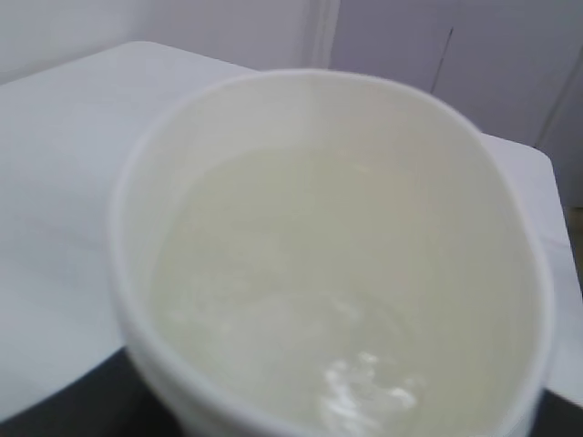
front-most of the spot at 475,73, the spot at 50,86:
the spot at 50,86
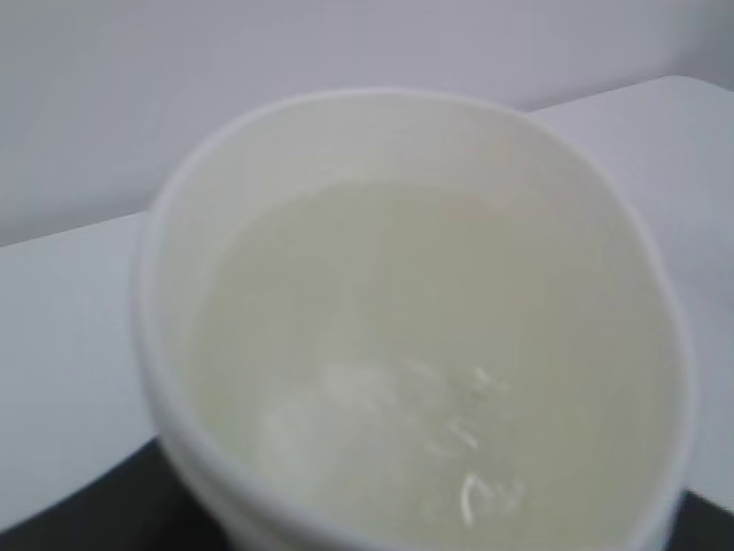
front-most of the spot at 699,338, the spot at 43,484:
the spot at 43,484
